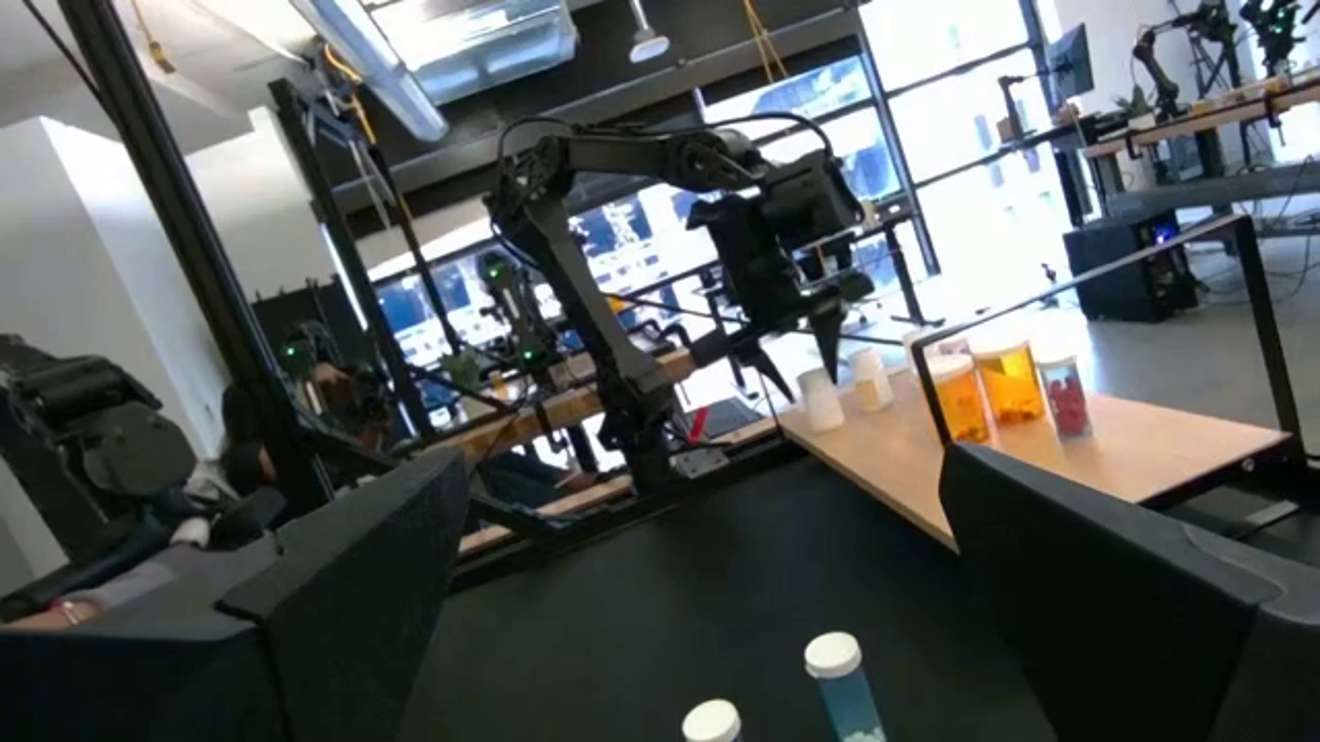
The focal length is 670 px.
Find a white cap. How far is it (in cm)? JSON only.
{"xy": [832, 650], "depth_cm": 32.8}
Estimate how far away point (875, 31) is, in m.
4.13
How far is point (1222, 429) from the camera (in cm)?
43.0
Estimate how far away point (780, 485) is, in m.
0.74
